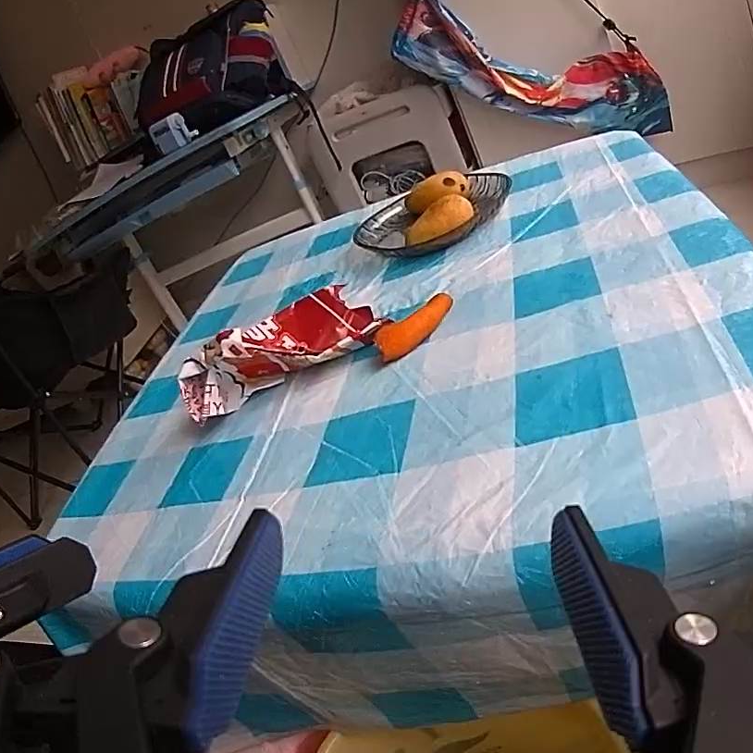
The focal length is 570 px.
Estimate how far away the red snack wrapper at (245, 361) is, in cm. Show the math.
True size ~ 12.9 cm
Opposite edges: (181, 394), (353, 308)
Size in pixels = sqrt((353 - 181)**2 + (394 - 308)**2) = 192 px
Distance from the camera = focal length * true size / size in pixels = 570 * 12.9 / 192 = 38.3 cm
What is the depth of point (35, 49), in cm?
130.5
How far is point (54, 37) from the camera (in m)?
1.290
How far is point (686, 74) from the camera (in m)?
1.111
